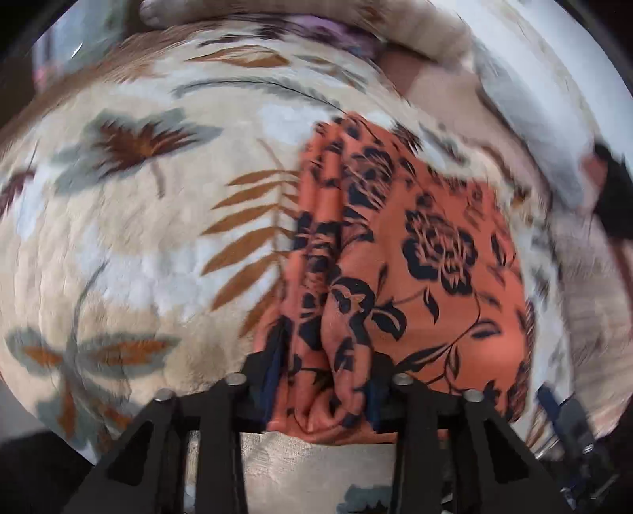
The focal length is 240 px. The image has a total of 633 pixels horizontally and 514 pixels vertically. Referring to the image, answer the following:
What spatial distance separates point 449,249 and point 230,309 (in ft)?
0.46

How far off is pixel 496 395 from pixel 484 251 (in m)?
0.11

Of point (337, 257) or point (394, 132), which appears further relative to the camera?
point (394, 132)

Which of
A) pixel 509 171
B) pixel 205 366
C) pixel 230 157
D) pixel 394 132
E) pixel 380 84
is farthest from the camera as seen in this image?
pixel 509 171

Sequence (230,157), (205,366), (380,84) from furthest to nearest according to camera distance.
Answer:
(380,84) → (230,157) → (205,366)

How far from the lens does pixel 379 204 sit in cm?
12.9

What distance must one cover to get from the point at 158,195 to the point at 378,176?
14.2 cm

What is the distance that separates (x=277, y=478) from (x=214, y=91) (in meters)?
0.34

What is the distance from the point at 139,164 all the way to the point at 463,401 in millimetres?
227

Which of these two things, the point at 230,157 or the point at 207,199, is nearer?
the point at 207,199

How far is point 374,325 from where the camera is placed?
108mm

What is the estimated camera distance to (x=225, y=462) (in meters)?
0.04

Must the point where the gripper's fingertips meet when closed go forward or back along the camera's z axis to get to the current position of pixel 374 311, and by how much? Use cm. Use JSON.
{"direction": "back", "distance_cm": 2.1}

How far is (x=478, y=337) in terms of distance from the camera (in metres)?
0.12

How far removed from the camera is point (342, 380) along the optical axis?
0.08m

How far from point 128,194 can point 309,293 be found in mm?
136

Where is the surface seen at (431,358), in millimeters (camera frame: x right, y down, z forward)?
(61, 46, 111)

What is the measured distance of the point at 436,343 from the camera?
0.12 meters

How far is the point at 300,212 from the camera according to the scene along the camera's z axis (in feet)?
0.47

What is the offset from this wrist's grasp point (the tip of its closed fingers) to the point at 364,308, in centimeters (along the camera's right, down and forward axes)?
(2.0, -1.9, -3.4)

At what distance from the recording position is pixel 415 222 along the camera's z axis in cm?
13.9

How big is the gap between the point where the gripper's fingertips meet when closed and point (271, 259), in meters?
0.05

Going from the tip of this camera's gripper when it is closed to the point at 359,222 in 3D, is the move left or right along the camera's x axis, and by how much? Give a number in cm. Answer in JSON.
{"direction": "right", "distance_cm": 2.2}

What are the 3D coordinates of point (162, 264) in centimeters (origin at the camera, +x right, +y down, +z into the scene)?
(-8.5, -0.4, 11.6)

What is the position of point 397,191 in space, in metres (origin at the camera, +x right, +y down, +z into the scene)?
(0.053, -0.051, 0.144)

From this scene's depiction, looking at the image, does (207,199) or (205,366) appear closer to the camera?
(205,366)

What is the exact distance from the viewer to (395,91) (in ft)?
1.37
